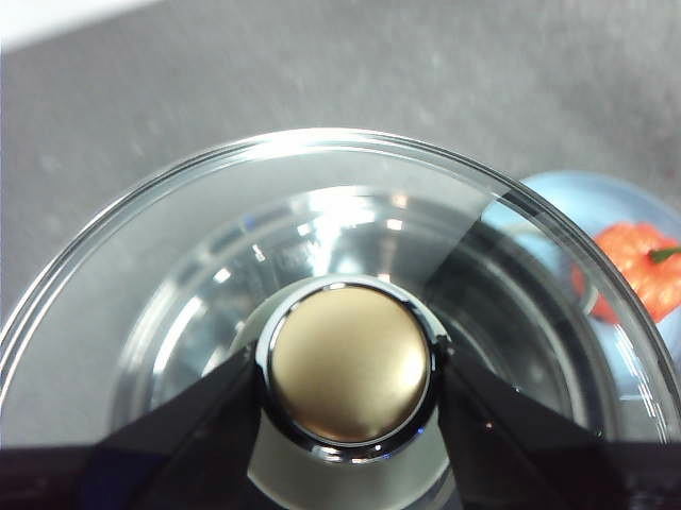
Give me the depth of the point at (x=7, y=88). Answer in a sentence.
That's 50.6 centimetres.
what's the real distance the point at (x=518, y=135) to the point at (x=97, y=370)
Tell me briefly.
Roughly 43.0 centimetres in a straight line.
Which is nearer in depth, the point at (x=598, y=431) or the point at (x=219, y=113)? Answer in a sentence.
The nearer one is the point at (x=598, y=431).
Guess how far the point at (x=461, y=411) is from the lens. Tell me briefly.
Depth: 10.6 centimetres.
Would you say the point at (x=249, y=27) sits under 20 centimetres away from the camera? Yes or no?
no
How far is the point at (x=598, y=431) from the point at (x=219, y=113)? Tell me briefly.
About 44.0 centimetres.
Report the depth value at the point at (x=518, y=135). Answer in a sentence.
It's 48.2 centimetres away.
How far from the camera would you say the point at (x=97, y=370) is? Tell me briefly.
36.6 centimetres.
